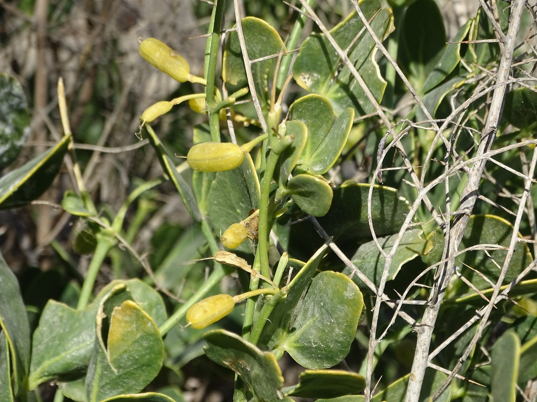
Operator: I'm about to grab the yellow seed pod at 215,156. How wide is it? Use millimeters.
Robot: 9 mm.
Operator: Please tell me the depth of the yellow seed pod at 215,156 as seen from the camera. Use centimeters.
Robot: 25.2 cm.
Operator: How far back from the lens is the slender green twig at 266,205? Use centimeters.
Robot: 25.2 cm.
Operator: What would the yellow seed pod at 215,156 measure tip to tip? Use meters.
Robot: 0.019 m.
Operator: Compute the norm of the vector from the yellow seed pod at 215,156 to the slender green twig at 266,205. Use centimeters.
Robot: 2.3 cm.
